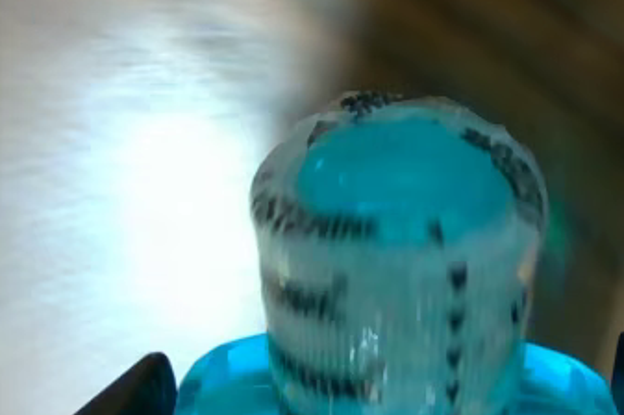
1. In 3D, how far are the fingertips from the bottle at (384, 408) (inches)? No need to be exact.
1 inch
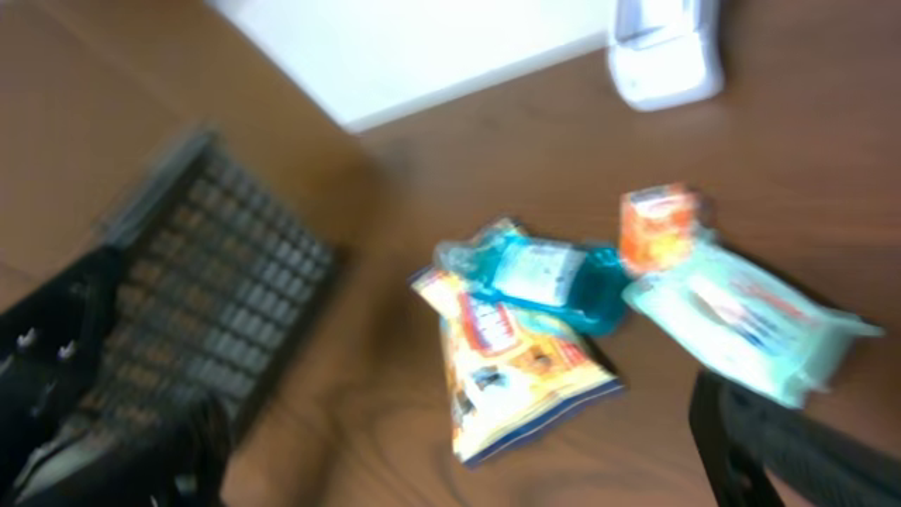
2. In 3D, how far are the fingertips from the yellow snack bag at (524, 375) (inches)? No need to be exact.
11 inches
